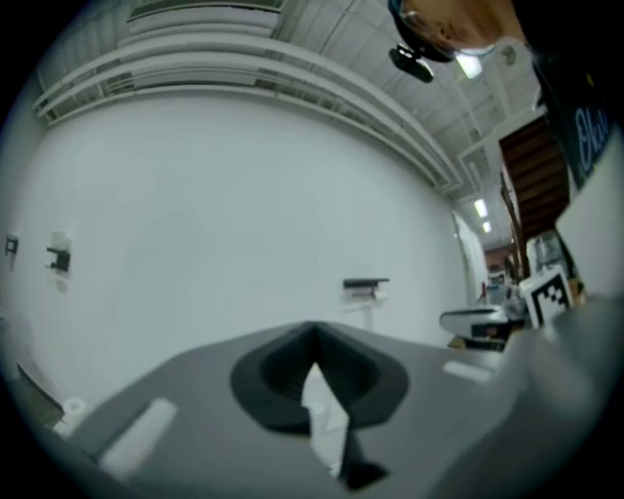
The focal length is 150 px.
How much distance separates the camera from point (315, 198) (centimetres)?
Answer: 84.0 cm
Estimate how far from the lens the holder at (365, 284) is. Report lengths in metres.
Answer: 0.809 m
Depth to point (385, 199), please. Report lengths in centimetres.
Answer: 118.3 cm
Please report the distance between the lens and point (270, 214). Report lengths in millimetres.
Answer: 695 mm
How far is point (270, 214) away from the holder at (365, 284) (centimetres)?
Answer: 63.9 cm
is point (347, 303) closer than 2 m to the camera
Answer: Yes
